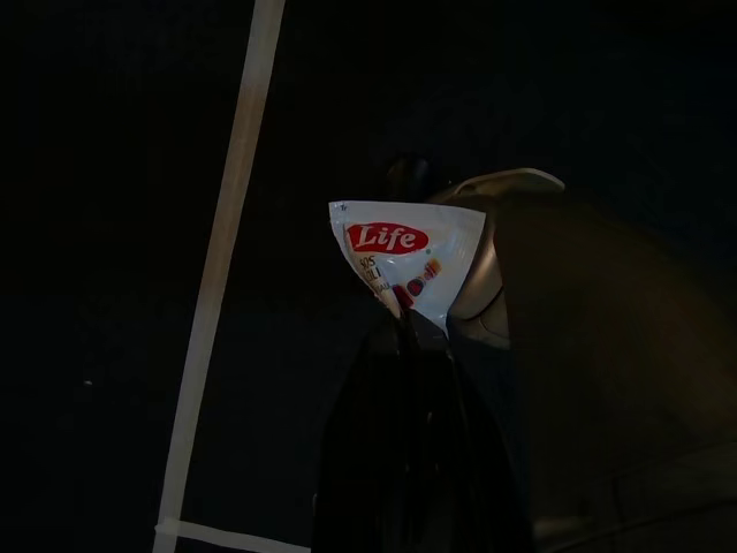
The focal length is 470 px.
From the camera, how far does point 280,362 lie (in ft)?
2.176

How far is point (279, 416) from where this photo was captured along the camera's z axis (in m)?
0.679

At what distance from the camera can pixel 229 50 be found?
2.012ft

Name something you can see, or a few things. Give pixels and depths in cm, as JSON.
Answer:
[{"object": "pale strip", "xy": [220, 277], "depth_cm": 64.8}, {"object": "white sachet", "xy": [404, 259], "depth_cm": 11.3}]

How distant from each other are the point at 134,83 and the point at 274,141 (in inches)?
8.03

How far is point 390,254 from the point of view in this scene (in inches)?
4.46

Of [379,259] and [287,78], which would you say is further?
[287,78]

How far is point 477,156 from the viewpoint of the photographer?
2.055 ft

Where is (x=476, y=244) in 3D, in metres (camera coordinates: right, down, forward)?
(0.026, -0.007, 0.114)

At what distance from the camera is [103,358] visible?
0.663m

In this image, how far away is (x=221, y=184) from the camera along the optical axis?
2.089 feet

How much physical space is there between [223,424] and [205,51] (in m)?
0.521

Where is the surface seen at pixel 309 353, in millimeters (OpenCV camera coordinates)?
(-89, 113, 667)

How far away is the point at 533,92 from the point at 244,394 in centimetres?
58.1

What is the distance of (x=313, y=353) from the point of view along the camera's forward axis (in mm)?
668

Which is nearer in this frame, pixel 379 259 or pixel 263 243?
pixel 379 259

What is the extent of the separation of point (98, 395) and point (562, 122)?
76.4cm
